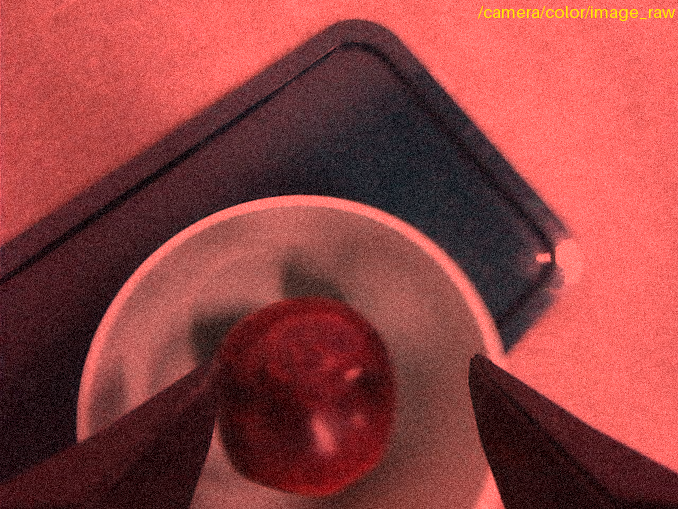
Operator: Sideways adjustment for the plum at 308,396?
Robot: 0.012 meters left
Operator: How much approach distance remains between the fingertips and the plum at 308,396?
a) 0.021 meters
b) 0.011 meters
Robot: b
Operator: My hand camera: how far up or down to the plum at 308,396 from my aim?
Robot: 0.016 meters down
